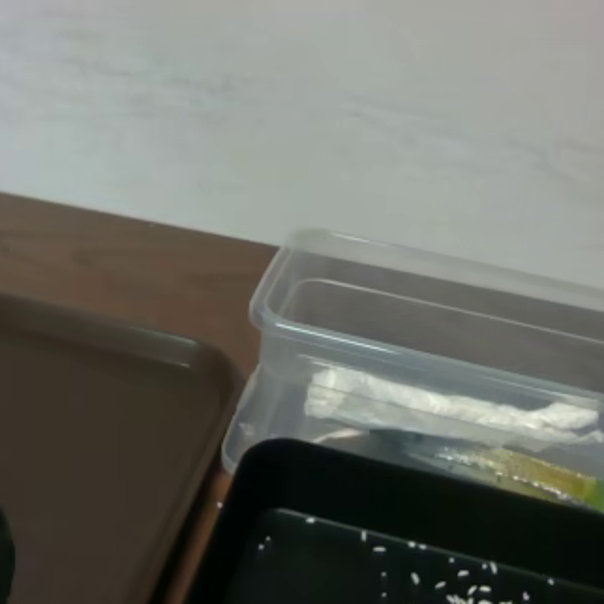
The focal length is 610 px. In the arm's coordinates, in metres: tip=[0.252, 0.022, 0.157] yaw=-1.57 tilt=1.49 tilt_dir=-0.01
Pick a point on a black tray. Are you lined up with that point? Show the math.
Black tray: at (295, 589)
Spot straight below the gripper: below the picture
Error right in the picture: about 0.015 m
Error up in the picture: about 0.125 m
Picture right, in the arm's axes = (cos(yaw), sin(yaw)) = (cos(-1.57), sin(-1.57)) = (0.001, -1.000)
Picture up, in the arm's axes = (-sin(yaw), cos(yaw)) = (1.000, 0.001)
Move = error right * picture right + error up * picture up = 0.015 * (0.001, -1.000) + 0.125 * (1.000, 0.001) = (0.125, -0.015) m
Goal = tip + move = (0.252, 0.022) + (0.125, -0.015) = (0.377, 0.007) m
Length of the move = sqrt(0.125^2 + (-0.015)^2) = 0.126 m
Lined up (within 0.02 m)? 0.126 >= 0.02, so no
